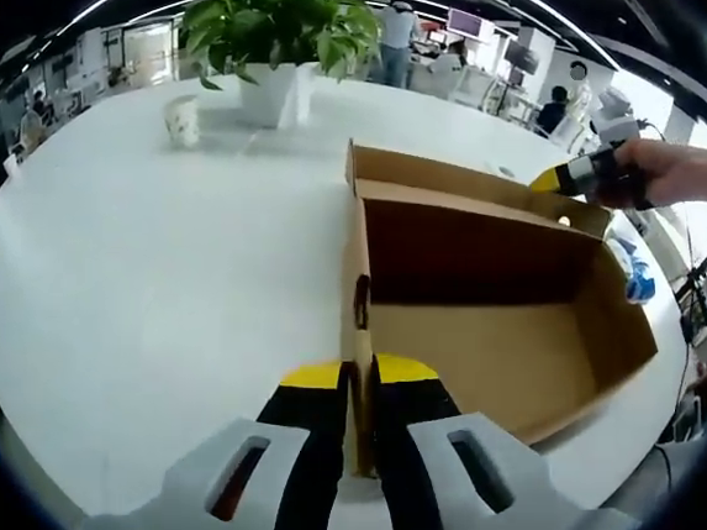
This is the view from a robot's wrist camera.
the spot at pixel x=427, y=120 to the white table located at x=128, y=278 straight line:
26.9 inches
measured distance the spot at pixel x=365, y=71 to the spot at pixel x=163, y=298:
120.1 inches
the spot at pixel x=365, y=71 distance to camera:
91.3 inches
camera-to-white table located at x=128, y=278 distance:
7.4 inches
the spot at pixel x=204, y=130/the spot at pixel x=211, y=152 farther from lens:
the spot at pixel x=204, y=130
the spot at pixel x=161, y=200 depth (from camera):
10.2 inches
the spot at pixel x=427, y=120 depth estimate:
22.7 inches
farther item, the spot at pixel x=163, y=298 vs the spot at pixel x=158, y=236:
the spot at pixel x=158, y=236
